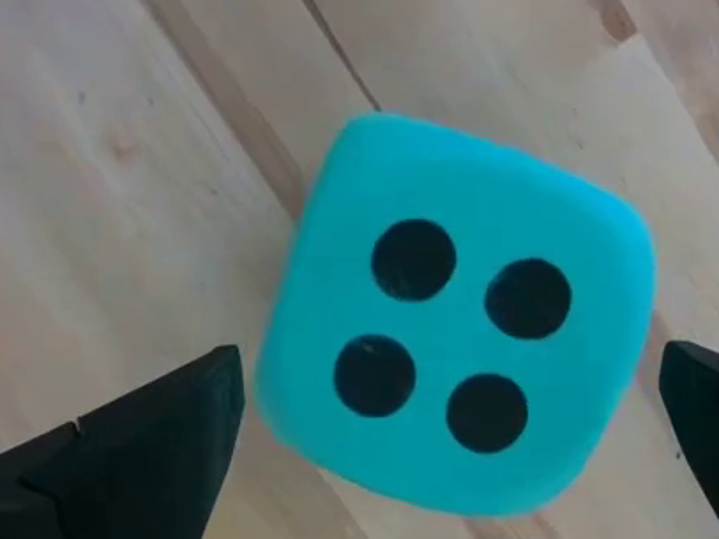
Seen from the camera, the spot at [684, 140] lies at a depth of 186 millimetres.
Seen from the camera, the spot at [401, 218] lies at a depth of 117 millimetres.
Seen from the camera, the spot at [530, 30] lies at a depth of 187 millimetres.
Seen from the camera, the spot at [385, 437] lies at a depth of 121 millimetres.
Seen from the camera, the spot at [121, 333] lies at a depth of 207 millimetres.
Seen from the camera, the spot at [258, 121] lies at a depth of 196 millimetres.
